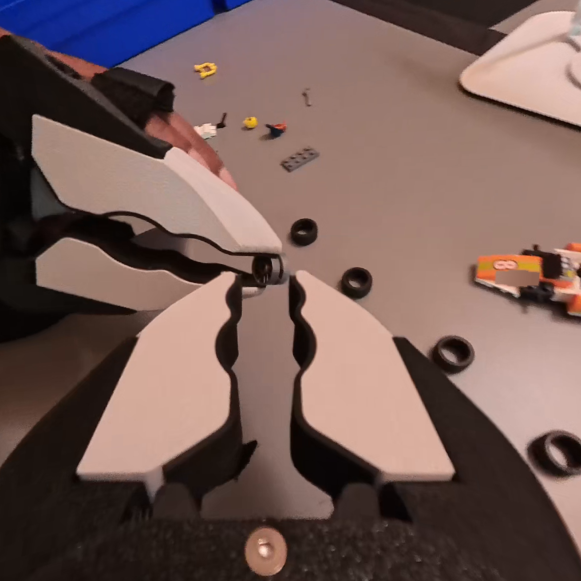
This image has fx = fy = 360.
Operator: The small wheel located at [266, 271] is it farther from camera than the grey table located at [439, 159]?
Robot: no
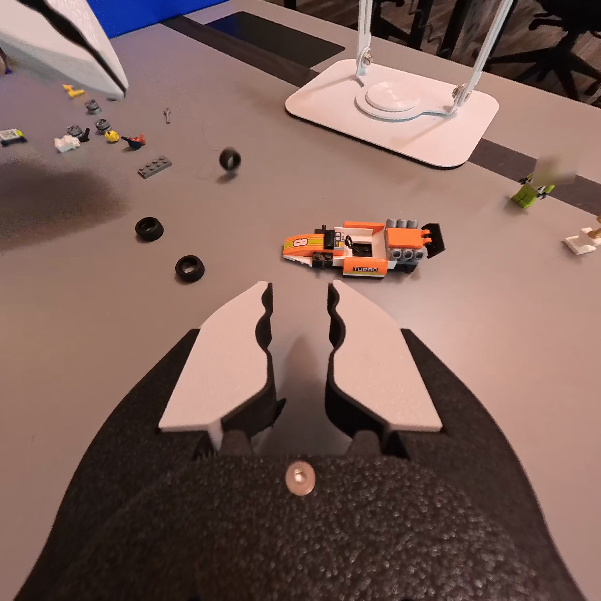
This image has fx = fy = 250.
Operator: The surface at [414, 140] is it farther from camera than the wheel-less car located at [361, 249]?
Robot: yes
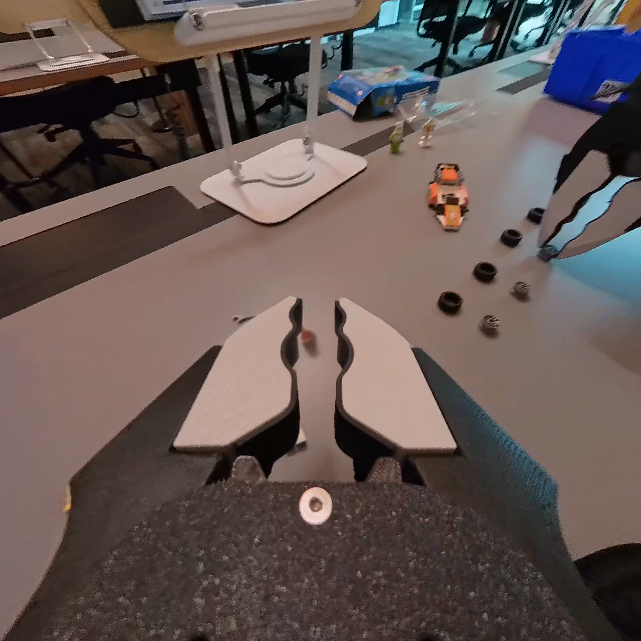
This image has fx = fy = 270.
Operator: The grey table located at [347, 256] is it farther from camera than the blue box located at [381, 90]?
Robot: no
